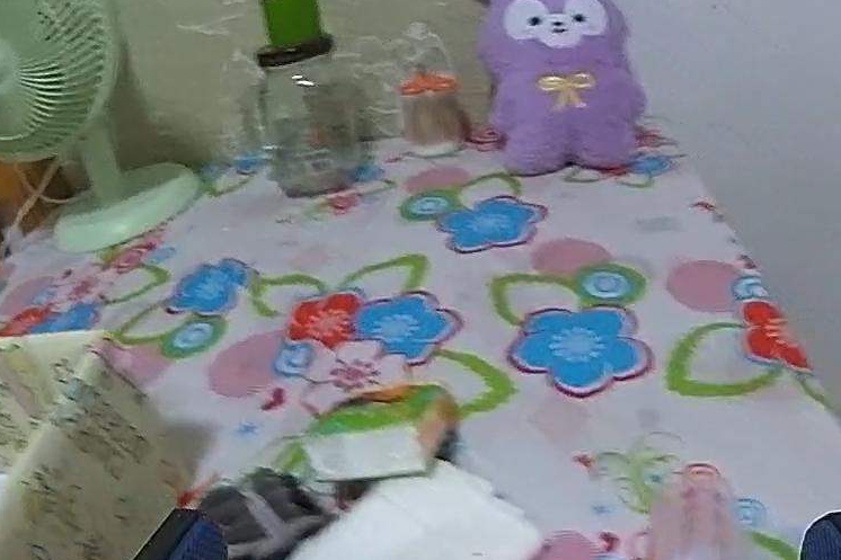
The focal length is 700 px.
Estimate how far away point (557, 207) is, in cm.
55.3
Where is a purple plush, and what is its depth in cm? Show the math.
Position in the image: (551, 37)
Edge pixels: (493, 79), (627, 57)
Size in pixels = √((627 − 493)² + (79 − 57)²) = 136 px
Physical size ≈ 12.5 cm
Distance = focal length × physical size / size in pixels = 700 × 12.5 / 136 = 64.3 cm
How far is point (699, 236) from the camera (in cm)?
49.2
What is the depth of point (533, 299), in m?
0.443
